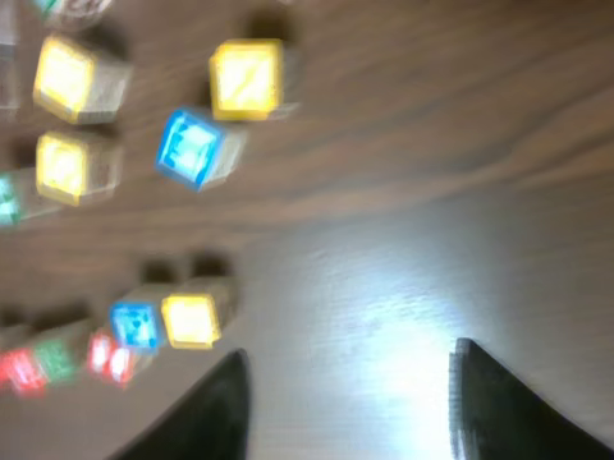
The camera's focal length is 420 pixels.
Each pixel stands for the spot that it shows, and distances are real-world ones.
The point at 546,211 lies at a distance from the point at 600,280 of about 48 millimetres.
The depth of the point at 600,280 is 205 millimetres.
For the point at 91,176 versus the point at 523,280, closer to the camera is the point at 523,280.
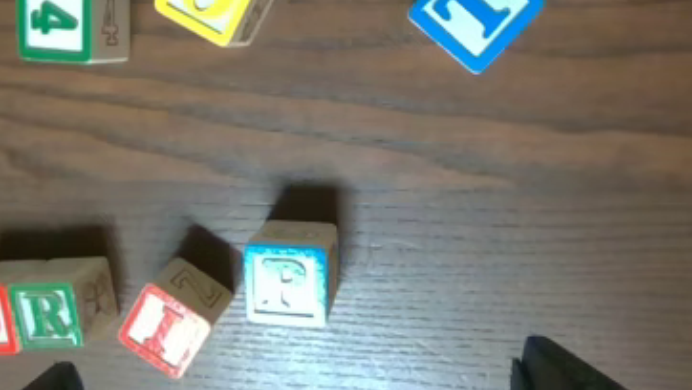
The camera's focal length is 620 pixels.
The point at 528,362 lies at a distance from the point at 302,239 of about 138 millimetres.
The depth of the point at 532,278 is 241 millimetres.
For the point at 346,190 versus the point at 528,362, closer to the camera is the point at 528,362.
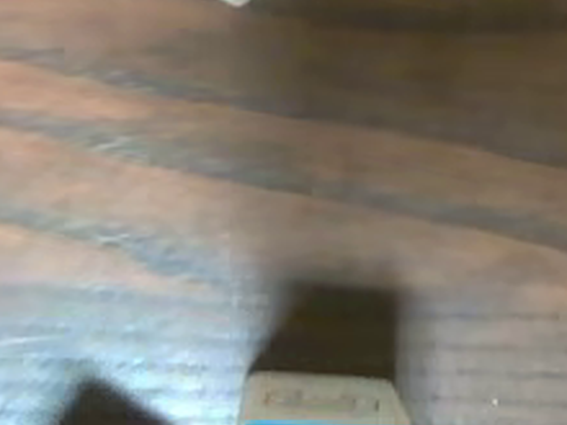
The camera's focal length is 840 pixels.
The point at 155,106 lies at a distance from the point at 385,271 of about 54 millimetres.
The depth of the point at 34,86 is 159 millimetres.
